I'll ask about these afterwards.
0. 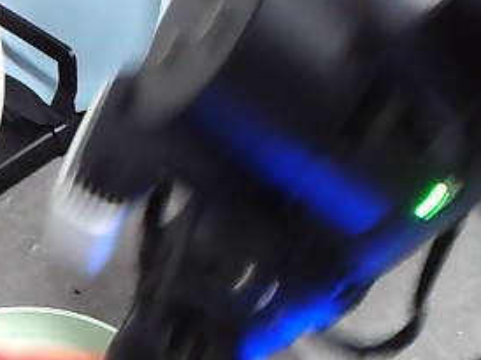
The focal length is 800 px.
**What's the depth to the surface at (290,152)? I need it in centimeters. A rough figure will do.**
22 centimeters

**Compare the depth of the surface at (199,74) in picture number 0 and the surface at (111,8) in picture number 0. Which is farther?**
the surface at (111,8) in picture number 0

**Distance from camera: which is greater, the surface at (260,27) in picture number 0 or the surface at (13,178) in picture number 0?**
the surface at (13,178) in picture number 0

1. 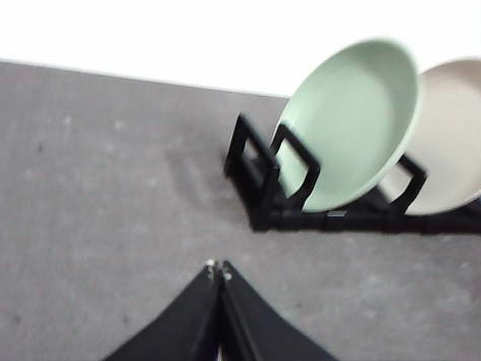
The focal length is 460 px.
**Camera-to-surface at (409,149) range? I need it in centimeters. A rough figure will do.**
59 centimeters

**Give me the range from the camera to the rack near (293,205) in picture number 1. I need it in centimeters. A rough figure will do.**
49 centimeters

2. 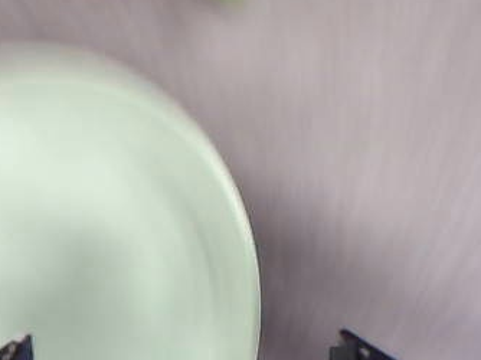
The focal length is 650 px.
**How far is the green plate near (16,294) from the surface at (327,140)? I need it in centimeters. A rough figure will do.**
15 centimeters

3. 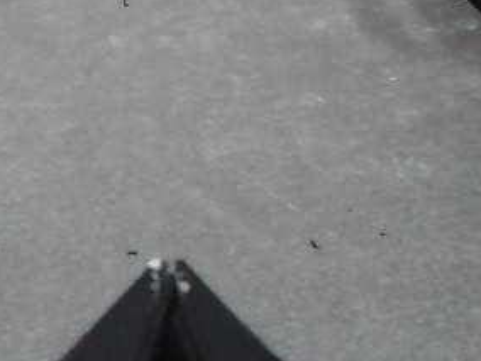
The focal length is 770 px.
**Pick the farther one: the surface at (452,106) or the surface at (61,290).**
the surface at (452,106)

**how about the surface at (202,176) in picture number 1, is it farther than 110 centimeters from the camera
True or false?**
false

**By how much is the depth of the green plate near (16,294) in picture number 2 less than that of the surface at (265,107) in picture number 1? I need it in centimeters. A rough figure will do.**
55 centimeters

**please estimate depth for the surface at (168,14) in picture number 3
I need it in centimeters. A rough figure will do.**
49 centimeters

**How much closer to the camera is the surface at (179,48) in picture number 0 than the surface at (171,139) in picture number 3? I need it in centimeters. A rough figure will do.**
15 centimeters

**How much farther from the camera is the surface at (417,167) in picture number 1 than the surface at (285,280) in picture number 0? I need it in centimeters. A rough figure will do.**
28 centimeters

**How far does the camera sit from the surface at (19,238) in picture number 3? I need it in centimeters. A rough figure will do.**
32 centimeters

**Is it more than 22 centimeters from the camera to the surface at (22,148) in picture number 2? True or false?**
true

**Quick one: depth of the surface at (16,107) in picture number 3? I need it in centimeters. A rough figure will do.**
40 centimeters

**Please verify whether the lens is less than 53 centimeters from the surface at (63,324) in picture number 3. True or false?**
true

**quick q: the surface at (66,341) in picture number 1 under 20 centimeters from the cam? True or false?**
false

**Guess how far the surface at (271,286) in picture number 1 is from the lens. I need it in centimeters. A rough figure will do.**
41 centimeters

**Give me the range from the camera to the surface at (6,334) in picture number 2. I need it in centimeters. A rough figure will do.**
27 centimeters

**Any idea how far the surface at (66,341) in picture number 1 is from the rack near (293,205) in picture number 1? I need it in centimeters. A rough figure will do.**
26 centimeters

